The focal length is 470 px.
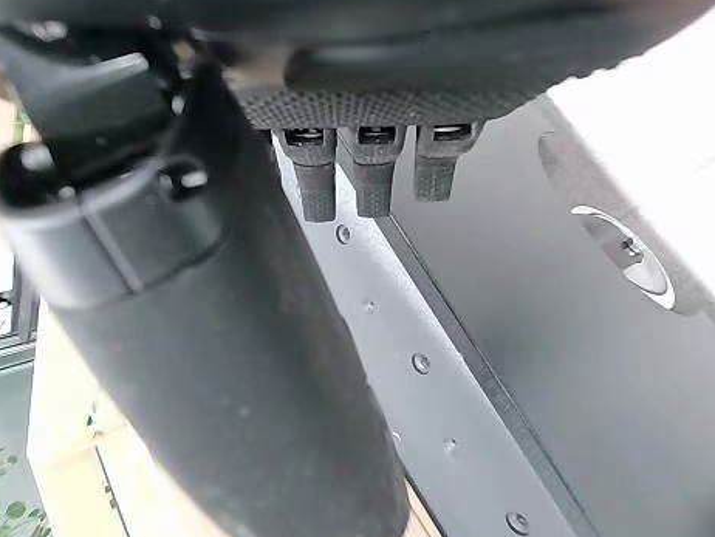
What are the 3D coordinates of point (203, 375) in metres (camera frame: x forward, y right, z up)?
(0.060, -0.021, -0.014)

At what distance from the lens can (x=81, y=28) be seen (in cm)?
4.6

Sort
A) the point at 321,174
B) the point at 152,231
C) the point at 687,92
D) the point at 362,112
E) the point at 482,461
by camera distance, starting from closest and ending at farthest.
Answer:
the point at 152,231
the point at 362,112
the point at 321,174
the point at 482,461
the point at 687,92

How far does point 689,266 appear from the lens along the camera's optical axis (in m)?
0.526

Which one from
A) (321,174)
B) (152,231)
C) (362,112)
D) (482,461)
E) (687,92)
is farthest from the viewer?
(687,92)

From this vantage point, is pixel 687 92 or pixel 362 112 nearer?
pixel 362 112

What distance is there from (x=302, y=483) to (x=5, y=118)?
20.48 inches

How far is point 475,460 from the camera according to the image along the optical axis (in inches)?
11.03

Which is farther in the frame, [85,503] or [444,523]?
[85,503]

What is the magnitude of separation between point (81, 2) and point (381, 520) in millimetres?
93

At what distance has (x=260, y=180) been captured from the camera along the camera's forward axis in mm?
62

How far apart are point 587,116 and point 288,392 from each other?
599 millimetres

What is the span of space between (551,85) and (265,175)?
1.62 inches

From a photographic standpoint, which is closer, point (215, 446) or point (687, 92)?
point (215, 446)

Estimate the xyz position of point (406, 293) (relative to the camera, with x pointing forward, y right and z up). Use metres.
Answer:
(0.294, 0.029, -0.015)

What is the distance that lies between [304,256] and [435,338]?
0.747 feet

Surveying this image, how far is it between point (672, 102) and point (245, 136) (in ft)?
1.917

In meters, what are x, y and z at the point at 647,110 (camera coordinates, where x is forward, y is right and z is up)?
(0.526, 0.307, 0.169)

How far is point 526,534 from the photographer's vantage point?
270 millimetres

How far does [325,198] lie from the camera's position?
0.159 metres

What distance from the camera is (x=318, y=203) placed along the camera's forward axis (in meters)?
0.159

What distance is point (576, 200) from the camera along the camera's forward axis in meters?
0.588

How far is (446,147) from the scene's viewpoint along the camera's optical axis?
0.130 meters
